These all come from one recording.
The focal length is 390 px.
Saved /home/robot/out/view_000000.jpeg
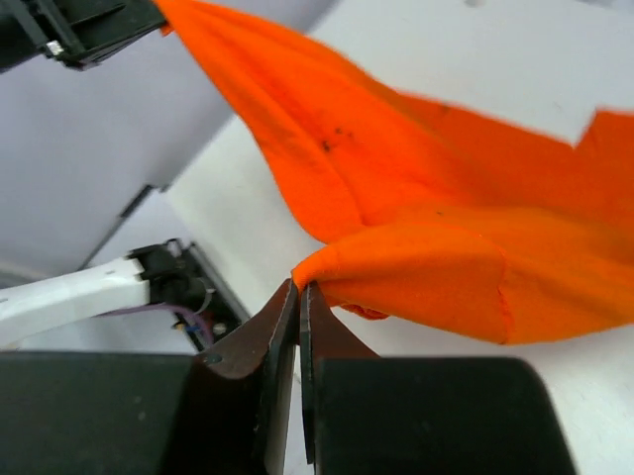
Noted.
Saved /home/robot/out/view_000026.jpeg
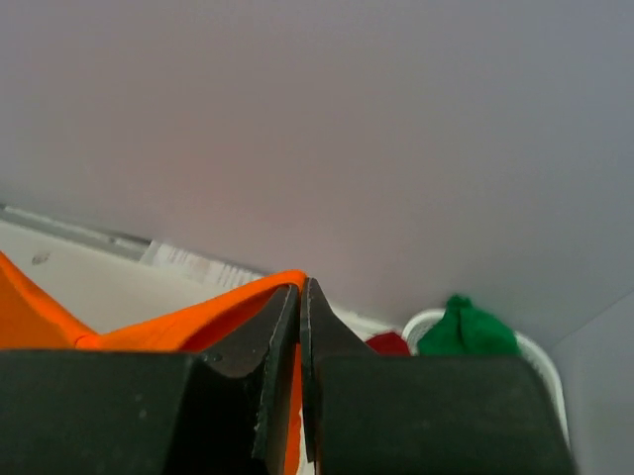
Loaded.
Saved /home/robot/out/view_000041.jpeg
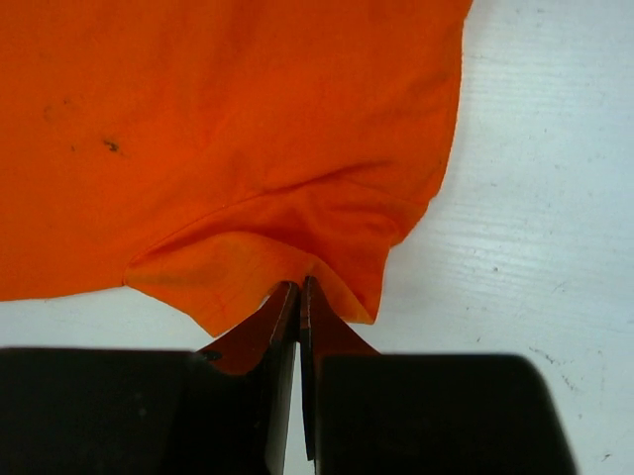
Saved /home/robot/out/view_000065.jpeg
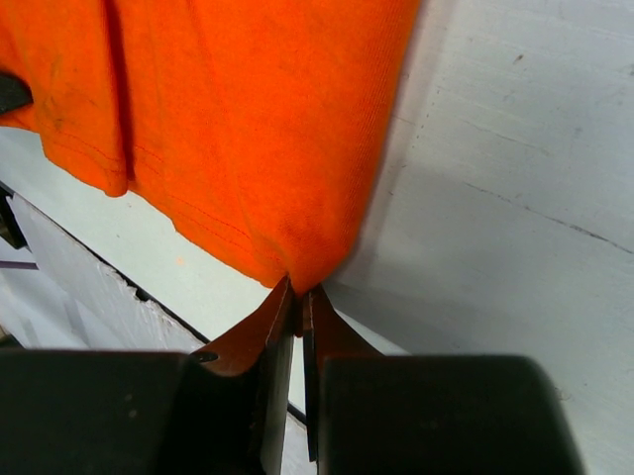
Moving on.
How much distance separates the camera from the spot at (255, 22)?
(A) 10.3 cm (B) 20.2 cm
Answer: A
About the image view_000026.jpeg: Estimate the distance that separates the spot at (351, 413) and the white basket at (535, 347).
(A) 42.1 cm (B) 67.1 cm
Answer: B
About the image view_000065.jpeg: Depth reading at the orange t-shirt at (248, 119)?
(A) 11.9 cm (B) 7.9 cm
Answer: A
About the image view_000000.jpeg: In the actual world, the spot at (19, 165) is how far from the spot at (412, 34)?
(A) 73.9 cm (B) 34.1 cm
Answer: A
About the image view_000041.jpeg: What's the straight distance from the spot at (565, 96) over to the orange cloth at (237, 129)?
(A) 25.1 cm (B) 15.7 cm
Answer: B
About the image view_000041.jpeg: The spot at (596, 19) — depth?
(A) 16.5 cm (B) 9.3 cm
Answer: A
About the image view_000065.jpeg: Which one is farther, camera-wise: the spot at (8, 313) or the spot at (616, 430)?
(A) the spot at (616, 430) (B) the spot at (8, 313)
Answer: B
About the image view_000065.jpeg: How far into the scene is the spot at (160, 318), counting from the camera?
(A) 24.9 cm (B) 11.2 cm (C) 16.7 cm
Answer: A
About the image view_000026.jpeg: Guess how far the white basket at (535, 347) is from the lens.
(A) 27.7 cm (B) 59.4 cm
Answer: B
